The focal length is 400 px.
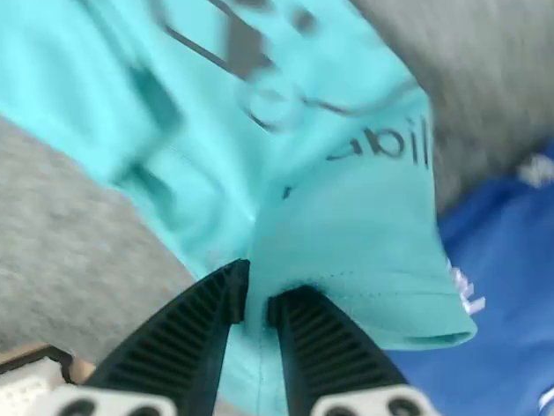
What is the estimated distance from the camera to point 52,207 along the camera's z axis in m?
0.214

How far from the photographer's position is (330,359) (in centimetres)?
9.0

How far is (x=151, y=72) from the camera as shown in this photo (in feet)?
0.562

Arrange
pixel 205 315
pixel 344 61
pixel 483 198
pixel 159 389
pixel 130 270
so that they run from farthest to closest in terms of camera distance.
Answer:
pixel 130 270 > pixel 483 198 > pixel 344 61 > pixel 205 315 > pixel 159 389

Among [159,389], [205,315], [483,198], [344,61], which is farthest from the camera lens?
[483,198]

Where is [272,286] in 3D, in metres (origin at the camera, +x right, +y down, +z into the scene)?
(-0.001, 0.024, 0.120)

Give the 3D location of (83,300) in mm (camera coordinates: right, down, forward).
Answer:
(-115, 55, 239)

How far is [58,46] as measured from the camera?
0.552 ft

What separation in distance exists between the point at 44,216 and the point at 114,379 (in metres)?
0.166

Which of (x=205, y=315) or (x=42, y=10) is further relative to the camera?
(x=42, y=10)

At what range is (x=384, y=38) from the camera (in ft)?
0.558

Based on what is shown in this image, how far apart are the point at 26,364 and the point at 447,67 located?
0.979ft

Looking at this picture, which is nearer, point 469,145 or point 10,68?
point 10,68

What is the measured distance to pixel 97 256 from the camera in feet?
0.740

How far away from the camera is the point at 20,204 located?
213 mm

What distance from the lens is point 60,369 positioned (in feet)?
0.847

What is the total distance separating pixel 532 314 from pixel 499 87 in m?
0.113

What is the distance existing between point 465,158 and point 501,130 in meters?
0.020

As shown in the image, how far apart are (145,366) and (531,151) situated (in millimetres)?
196

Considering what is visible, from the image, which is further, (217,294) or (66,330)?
(66,330)

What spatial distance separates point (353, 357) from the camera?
9.0 cm

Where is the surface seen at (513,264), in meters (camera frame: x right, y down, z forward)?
(0.111, 0.027, 0.186)

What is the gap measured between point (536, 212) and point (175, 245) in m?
0.171
